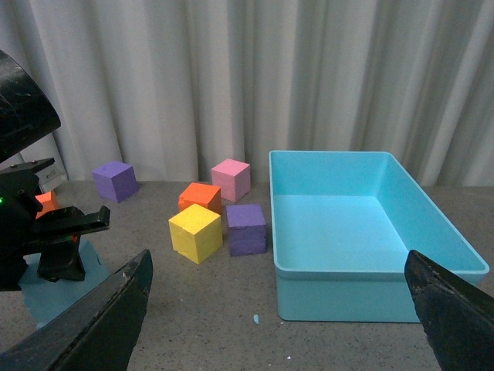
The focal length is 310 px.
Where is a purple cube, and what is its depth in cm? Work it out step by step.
Location: (247, 229)
Endpoints: (245, 205), (248, 254)
Apparent size = √((248 − 245)² + (254 − 205)²) = 49 px
Actual size ≈ 8.1 cm
Depth = focal length × actual size / apparent size = 310 × 8.1 / 49 = 51.2 cm
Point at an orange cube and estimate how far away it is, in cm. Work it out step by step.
Location: (199, 197)
Endpoints: (179, 196), (221, 199)
Apparent size = √((221 − 179)² + (199 − 196)²) = 42 px
Actual size ≈ 7.7 cm
Depth = focal length × actual size / apparent size = 310 × 7.7 / 42 = 56.8 cm
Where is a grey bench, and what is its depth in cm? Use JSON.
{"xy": [194, 317], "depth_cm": 40.3}
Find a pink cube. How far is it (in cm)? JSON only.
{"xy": [232, 180], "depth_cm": 62.7}
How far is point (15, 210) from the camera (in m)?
0.248
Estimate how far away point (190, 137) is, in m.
0.686
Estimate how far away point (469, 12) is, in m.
0.570
